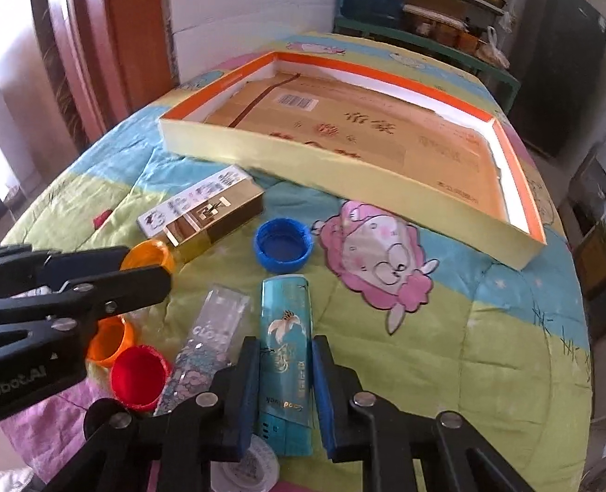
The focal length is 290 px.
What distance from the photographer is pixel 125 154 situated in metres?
0.213

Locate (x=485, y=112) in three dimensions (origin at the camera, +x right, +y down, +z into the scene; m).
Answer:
(0.230, -0.173, 0.278)

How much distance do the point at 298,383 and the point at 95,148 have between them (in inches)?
11.25

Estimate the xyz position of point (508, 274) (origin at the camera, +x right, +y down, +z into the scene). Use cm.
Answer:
(14.9, 1.7, 16.7)

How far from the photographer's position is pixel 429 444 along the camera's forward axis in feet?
0.194

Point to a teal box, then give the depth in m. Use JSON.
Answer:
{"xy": [285, 355], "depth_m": 0.109}

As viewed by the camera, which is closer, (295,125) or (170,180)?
(170,180)

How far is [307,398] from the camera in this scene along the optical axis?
102 mm

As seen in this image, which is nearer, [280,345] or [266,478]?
[266,478]

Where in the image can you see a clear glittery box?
[206,345]

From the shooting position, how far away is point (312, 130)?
23.7 centimetres

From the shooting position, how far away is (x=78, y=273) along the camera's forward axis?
0.362 ft

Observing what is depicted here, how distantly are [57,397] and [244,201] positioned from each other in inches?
6.14

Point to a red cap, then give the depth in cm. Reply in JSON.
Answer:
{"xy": [138, 375], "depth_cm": 10.6}

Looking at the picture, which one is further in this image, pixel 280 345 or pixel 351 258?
pixel 351 258

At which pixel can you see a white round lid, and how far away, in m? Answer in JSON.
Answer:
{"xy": [245, 476], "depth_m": 0.074}

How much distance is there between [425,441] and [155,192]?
8.13 inches

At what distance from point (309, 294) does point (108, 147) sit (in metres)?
0.243

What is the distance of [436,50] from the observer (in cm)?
86.3

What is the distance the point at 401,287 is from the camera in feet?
0.498

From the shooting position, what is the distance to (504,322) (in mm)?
143
